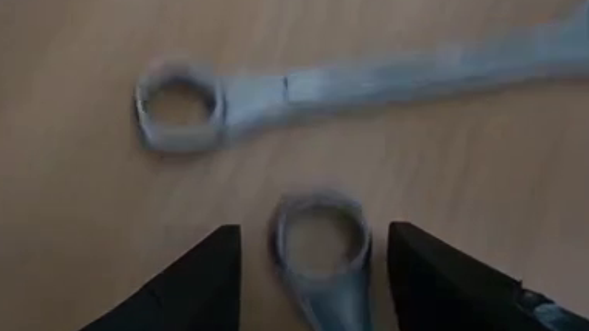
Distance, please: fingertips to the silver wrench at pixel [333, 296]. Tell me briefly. From the fingertips, the distance to the silver wrench at pixel [333, 296] comes to 0.5 inches.
